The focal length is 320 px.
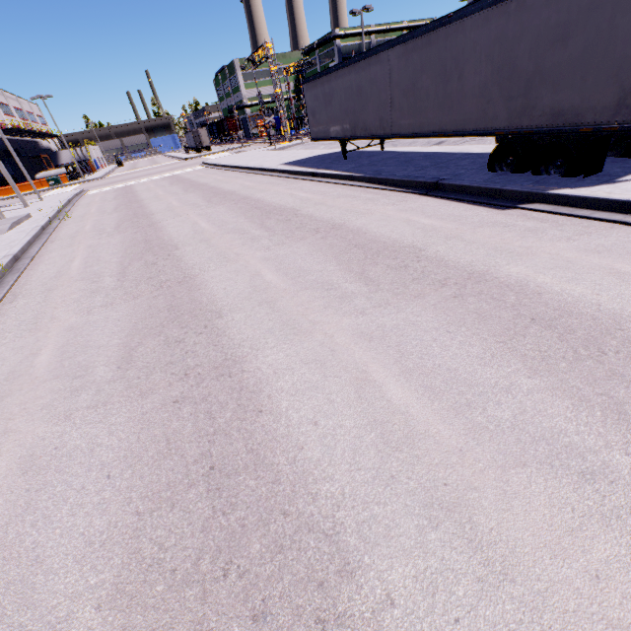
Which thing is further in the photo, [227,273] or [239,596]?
[227,273]

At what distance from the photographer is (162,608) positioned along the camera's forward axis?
196 cm

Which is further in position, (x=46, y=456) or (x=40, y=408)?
(x=40, y=408)

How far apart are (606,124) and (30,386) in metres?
10.8

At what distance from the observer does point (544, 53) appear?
6.65 meters

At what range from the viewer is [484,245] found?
552cm

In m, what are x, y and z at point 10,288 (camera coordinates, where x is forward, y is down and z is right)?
(8.04, -0.69, -7.78)

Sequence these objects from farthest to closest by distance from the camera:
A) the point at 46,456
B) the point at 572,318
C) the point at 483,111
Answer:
the point at 483,111, the point at 572,318, the point at 46,456

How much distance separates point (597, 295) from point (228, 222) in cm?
924

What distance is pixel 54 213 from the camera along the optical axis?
17594 mm

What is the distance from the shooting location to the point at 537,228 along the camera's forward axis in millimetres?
5727

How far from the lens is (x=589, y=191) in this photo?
6.02 metres

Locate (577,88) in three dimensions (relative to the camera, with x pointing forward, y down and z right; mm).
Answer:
(6367, -4586, 5283)

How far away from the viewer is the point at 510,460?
2348 millimetres

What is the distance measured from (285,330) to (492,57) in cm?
861

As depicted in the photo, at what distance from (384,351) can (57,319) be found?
610 cm

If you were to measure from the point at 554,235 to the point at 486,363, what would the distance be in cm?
370

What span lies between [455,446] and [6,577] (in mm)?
3448

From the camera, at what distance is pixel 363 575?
6.32ft

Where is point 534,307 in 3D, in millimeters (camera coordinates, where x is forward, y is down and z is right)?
(3830, -102, 2663)

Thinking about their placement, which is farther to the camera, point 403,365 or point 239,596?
point 403,365

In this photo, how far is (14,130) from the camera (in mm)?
46125

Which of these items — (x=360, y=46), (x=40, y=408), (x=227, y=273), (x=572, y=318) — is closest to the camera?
(x=572, y=318)
